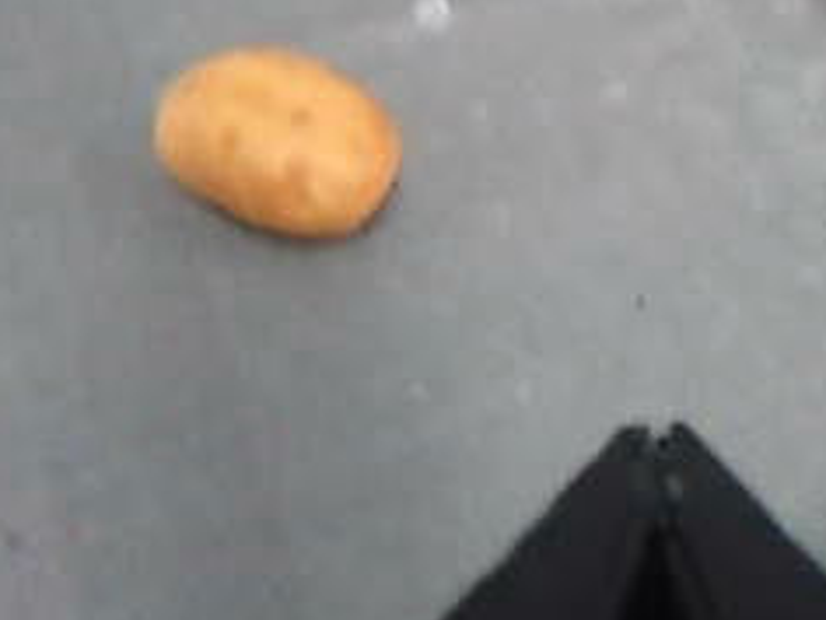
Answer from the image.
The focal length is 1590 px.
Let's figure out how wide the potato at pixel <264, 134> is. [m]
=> It's about 0.062 m across.
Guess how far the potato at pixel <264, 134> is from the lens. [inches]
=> Estimated at 21.4 in.
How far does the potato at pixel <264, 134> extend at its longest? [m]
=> Best guess, 0.089 m.
